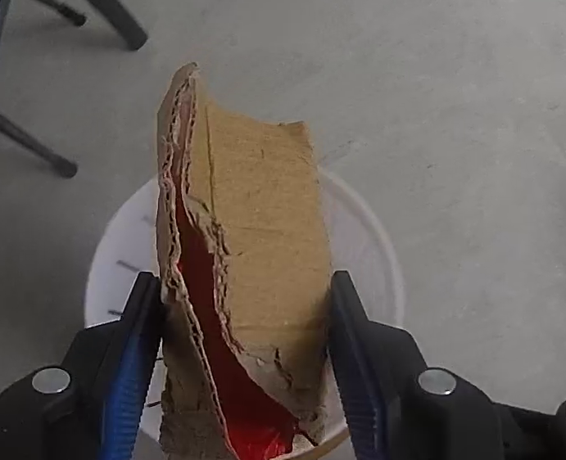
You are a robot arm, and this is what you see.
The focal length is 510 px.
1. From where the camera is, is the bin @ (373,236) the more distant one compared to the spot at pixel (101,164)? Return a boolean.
False
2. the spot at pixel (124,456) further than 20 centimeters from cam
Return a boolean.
False
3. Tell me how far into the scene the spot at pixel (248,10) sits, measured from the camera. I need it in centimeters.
Approximately 106.8 centimeters
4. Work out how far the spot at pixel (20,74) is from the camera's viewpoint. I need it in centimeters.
Approximately 112.8 centimeters
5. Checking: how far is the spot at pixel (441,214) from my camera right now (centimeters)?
Approximately 90.6 centimeters
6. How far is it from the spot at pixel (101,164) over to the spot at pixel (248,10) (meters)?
Approximately 0.481 meters
